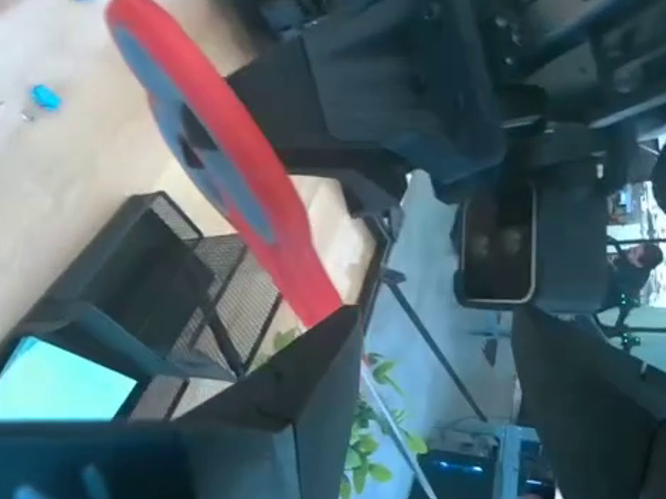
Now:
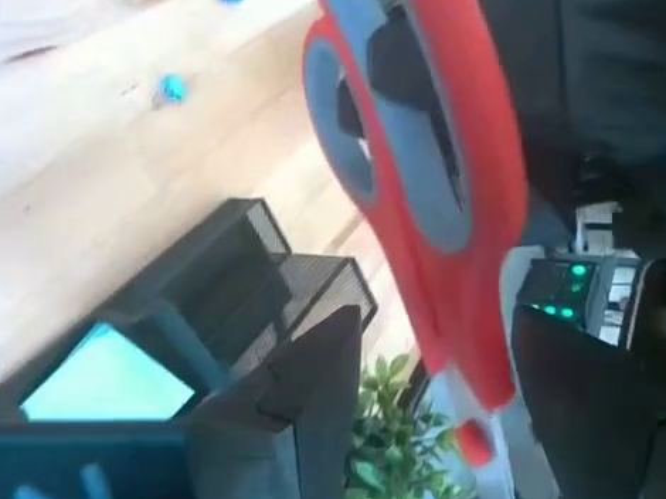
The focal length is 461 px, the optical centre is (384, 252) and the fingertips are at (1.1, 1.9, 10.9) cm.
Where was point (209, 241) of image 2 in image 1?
[119, 239]
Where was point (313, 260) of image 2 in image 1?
[227, 239]
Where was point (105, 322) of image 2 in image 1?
[30, 335]
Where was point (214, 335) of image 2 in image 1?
[143, 326]
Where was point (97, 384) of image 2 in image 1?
[37, 392]
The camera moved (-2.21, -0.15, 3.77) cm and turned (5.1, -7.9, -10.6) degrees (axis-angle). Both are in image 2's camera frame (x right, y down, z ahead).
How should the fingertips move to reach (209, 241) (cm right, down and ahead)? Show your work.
Same point in image 1: (119, 239)
Lens distortion: small
Without the rotation = (119, 239) rotated by (-5.1, 7.9, 10.6) degrees = (201, 240)
Shift in x = 201 - 209 = -8 px, too small to triangulate
Depth ≈ 32.2 cm
Right of the camera = (x - centre x) · depth / focal length = (209 - 384) · 32.2 / 461 = -12.2 cm
Down from the camera = (y - centre y) · depth / focal length = (241 - 252) · 32.2 / 461 = -0.8 cm
From the fingertips = (right, down, depth) - fingertips = (-12.2, -0.8, 32.2) - (1.1, 1.9, 10.9) = (-13.3, -2.7, 21.3) cm
Is that point where the fingertips would close? no
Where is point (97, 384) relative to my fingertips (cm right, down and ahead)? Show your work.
Same point in image 1: (37, 392)
Lens distortion: small
Without the rotation = (37, 392) rotated by (-5.1, 7.9, 10.6) degrees = (99, 366)
Shift in y = 366 - 384 = -18 px
Pixels from centre = 366 - 252 = 114 px
Depth = (focal length · move down - pixels from centre · move ahead) / shift = (461 · (-0.15) - 114 · 3.77) / (-18) = (-69.15 - 429.78) / (-18) = -498.93 / (-18) = 27.7 cm
Right of the camera ≈ -17.5 cm
Down from the camera ≈ 8.0 cm
From the fingertips = (right, down, depth) - fingertips = (-17.5, 8.0, 27.7) - (1.1, 1.9, 10.9) = (-18.6, 6.1, 16.8) cm
Is that point where the fingertips would close? no
